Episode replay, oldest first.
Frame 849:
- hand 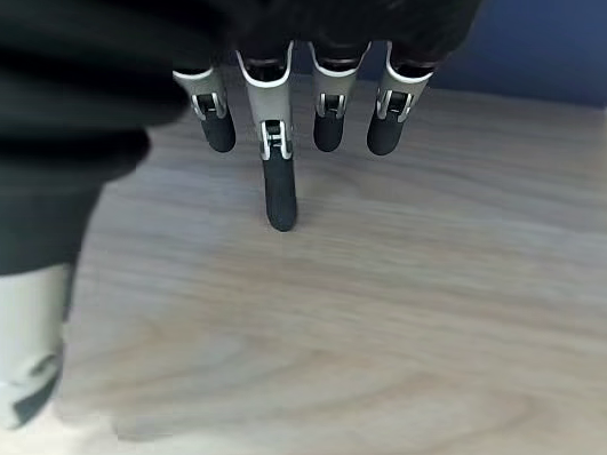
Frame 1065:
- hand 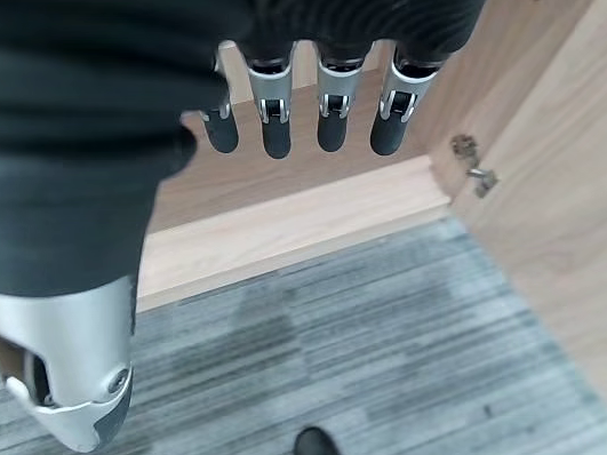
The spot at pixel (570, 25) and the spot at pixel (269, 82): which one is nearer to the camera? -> spot at pixel (269, 82)
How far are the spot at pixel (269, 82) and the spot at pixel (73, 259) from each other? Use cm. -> 9.9
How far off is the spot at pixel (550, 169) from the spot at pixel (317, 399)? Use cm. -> 46.8
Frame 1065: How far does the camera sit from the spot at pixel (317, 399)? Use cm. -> 59.1
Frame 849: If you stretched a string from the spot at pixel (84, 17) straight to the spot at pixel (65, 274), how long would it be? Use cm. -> 5.3
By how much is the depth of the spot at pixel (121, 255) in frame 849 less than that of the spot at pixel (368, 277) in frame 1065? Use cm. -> 53.4
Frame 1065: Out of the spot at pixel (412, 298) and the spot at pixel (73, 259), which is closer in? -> spot at pixel (73, 259)
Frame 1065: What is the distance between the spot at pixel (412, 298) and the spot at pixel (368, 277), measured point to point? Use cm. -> 8.4
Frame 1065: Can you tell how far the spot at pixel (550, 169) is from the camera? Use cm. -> 49.6
